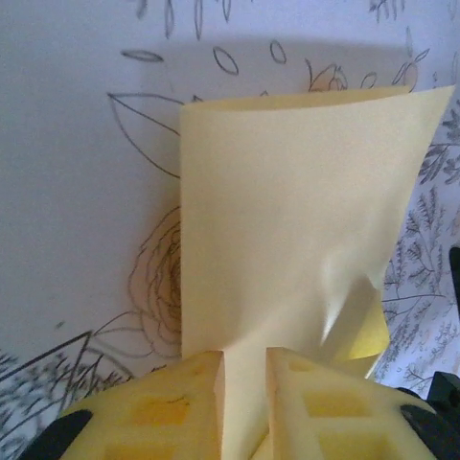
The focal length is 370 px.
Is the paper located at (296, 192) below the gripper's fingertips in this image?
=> No.
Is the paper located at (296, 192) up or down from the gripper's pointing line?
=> It's up in the gripper's frame.
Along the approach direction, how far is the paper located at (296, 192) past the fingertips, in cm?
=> The paper located at (296, 192) is 2.4 centimeters ahead.
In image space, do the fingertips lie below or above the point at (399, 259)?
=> The fingertips appear below the point at (399, 259) in the frame.
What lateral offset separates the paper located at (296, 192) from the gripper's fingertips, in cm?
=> 1.3 centimeters to the right, more or less.
